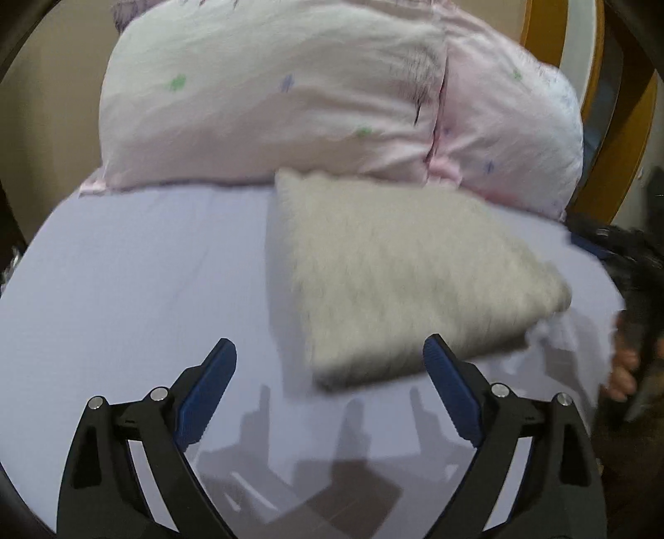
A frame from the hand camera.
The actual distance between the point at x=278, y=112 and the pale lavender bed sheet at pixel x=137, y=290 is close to twenty-three centimetres.
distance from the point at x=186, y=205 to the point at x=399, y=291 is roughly twenty-five centimetres
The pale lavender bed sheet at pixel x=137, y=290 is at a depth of seventeen centimetres.
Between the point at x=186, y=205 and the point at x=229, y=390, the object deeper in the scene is the point at x=186, y=205.
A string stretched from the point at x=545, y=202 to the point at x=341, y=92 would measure forty-nine centimetres.
